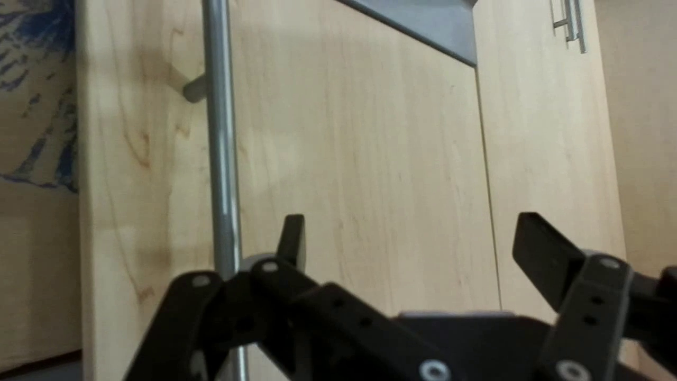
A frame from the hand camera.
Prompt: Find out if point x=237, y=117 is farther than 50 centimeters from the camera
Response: no

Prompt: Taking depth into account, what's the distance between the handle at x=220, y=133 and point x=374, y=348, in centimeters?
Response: 12 centimeters

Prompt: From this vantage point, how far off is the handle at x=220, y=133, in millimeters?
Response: 163 millimeters

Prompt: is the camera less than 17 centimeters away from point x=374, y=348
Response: yes

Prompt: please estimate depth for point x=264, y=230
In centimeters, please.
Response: 21 centimeters

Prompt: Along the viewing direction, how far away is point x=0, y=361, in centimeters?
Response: 15 centimeters

